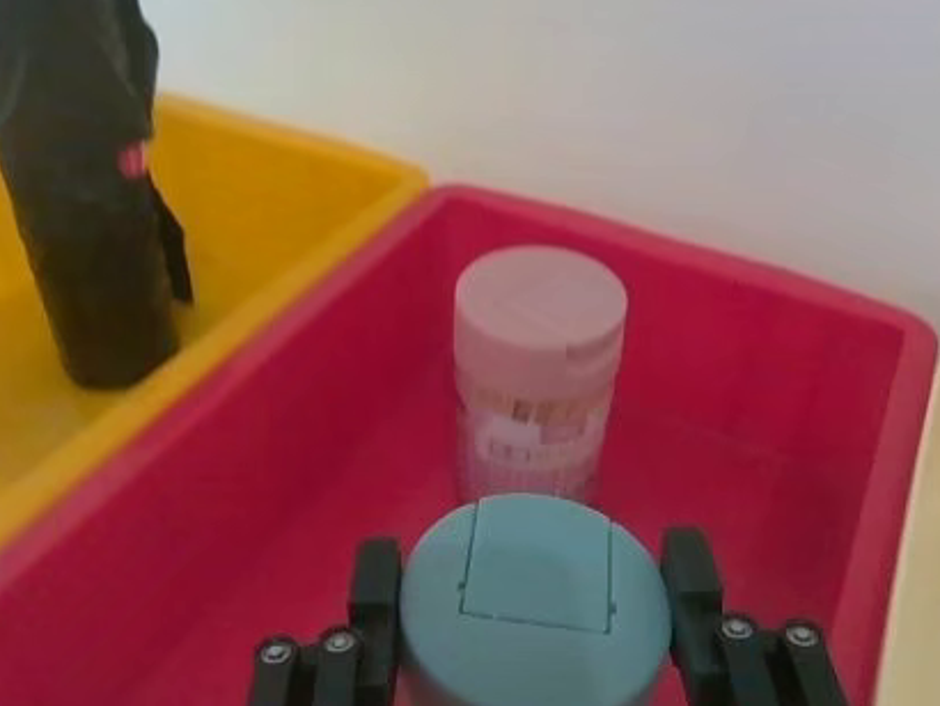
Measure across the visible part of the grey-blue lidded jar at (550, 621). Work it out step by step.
Physical size ≈ 4.7 cm
Opposite edges: (402, 627), (670, 617)
Size in the image = √((670 - 402)² + (627 - 617)²) = 268 px
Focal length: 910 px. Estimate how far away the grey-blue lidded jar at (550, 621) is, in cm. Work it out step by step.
Distance = focal length × physical size / size in the image = 910 × 4.7 / 268 = 16.0 cm
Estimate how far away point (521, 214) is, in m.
0.325
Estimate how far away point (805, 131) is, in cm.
36.2
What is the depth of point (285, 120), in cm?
47.7
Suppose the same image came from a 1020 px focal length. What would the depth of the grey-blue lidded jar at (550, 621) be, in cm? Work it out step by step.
Distance = focal length × physical size / size in the image = 1020 × 4.7 / 268 = 17.9 cm
